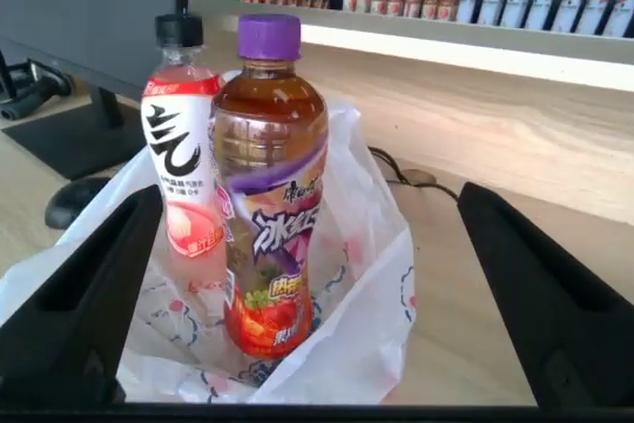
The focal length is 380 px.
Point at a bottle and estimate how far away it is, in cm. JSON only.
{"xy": [269, 112], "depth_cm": 17.3}
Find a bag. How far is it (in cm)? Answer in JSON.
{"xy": [183, 364], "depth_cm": 25.8}
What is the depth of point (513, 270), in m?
0.10
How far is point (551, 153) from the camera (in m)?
0.42
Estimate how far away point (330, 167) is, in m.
0.33
